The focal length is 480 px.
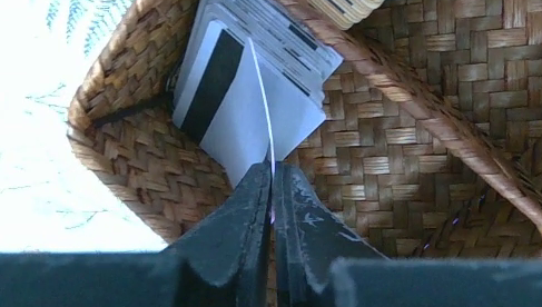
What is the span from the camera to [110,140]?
0.191 meters

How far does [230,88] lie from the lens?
19.1 cm

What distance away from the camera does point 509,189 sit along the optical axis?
0.139m

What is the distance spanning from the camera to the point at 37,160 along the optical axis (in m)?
0.283

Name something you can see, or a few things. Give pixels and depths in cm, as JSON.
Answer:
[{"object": "brown woven basket", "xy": [499, 65], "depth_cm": 20.0}]

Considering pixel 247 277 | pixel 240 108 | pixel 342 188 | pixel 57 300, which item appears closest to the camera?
pixel 57 300

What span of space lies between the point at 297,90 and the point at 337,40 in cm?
3.2

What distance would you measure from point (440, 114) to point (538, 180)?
0.064 m

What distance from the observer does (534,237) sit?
0.518ft

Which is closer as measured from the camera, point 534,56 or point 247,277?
point 247,277

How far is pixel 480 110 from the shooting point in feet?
0.682

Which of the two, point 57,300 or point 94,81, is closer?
point 57,300

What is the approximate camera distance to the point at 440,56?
0.207m

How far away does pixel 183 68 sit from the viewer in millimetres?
218

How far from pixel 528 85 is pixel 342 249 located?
6.23 inches

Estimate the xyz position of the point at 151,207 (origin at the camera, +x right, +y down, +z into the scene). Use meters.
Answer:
(-0.044, 0.020, 0.182)

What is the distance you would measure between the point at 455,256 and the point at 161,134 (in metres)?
0.139

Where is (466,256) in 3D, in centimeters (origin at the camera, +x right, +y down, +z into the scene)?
(7.6, 4.0, 18.8)
